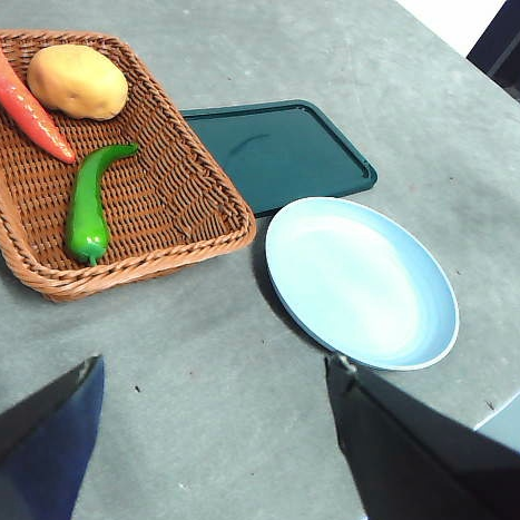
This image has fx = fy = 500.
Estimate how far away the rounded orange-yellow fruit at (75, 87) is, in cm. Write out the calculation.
Real size ≈ 6.5 cm
Endpoints: (65, 113), (92, 47)
Size in the image = √((92 − 65)² + (113 − 47)²) = 71 px
Depth = focal length × real size ÷ size in the image = 500 × 6.5 ÷ 71 = 45.8 cm
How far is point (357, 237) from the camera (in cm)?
54.1
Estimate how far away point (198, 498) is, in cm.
32.7
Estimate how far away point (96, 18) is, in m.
0.644
